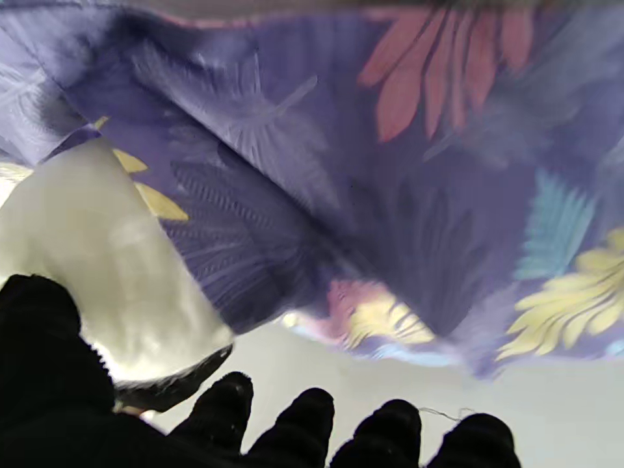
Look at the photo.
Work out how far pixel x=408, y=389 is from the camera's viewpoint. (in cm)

53.1 cm

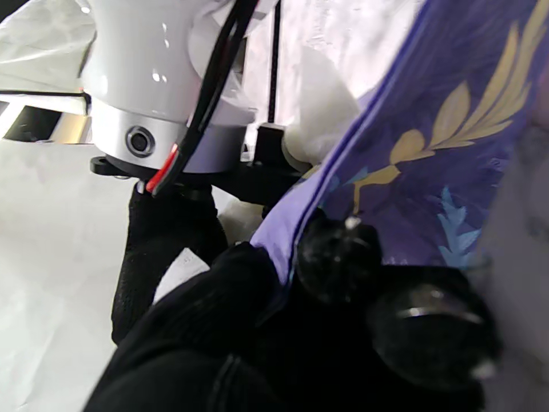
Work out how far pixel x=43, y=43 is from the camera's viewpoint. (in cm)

137.1 cm

